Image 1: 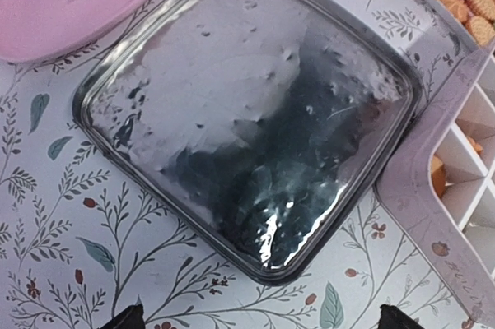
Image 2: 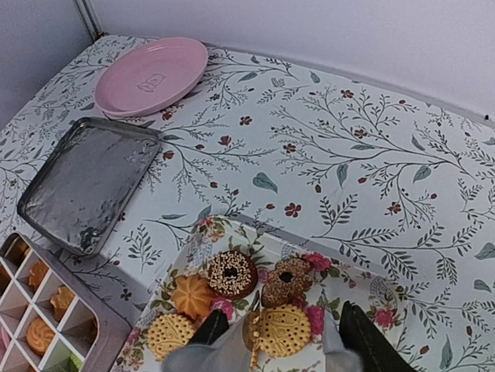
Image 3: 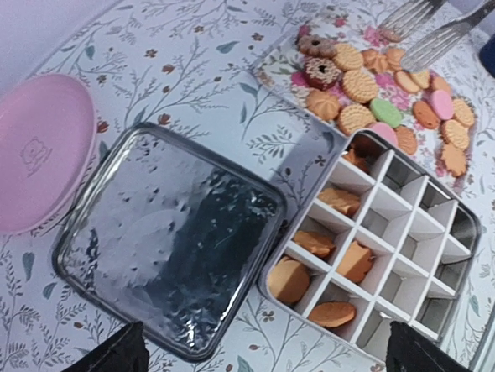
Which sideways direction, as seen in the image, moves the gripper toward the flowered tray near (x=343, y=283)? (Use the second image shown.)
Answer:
right
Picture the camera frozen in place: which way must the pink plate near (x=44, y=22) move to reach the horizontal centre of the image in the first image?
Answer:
right
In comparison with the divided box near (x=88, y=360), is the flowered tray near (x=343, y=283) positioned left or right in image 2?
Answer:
right
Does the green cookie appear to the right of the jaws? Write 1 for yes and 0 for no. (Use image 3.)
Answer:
1
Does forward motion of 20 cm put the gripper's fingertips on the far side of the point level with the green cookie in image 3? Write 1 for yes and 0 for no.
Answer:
0
